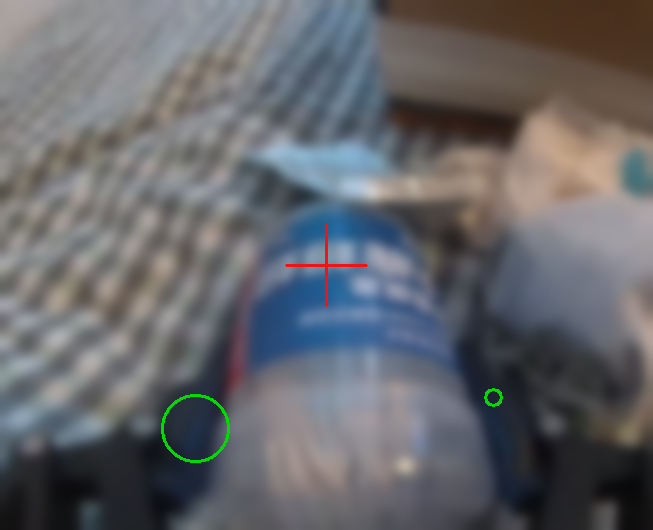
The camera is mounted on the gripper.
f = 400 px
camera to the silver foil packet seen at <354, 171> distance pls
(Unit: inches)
~6.5 inches.
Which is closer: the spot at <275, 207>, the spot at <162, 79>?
The spot at <275, 207>.
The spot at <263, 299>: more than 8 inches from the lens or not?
No.
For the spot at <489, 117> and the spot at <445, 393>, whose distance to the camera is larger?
The spot at <489, 117>.
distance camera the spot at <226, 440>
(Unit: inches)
~3.0 inches.
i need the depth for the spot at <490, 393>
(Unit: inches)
~3.4 inches.
